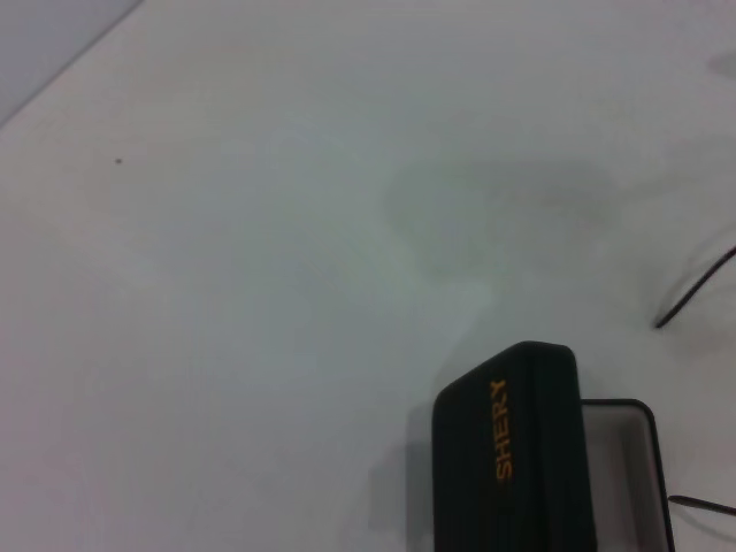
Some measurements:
<question>Work out how far the point at column 703, row 28 is from the camera's viewpoint. Round it.</question>
<answer>0.35 meters</answer>
<question>In the actual world, the point at column 682, row 60 is how far from the point at column 152, row 116? Round it.</question>
<answer>0.26 meters</answer>
<question>Give the depth of the point at column 323, row 378 relative to the camera. Round it.</question>
<answer>0.28 meters</answer>
<question>Tell me which of the point at column 682, row 60 and the point at column 127, row 442 is more distant from the lens.</question>
<answer>The point at column 682, row 60</answer>
<question>Next, the distance between the point at column 703, row 28 and the point at column 730, row 530. Round it.</question>
<answer>0.24 meters</answer>
<question>What's the distance between the point at column 127, row 442 and the point at column 391, row 322? Round it.</question>
<answer>0.11 meters</answer>
<question>The point at column 730, row 530 vs the point at column 391, row 322, which is nearer the lens?</question>
<answer>The point at column 730, row 530</answer>
<question>If I'm looking through this camera, how far away is the point at column 152, row 116? Round it.</question>
<answer>0.35 meters</answer>
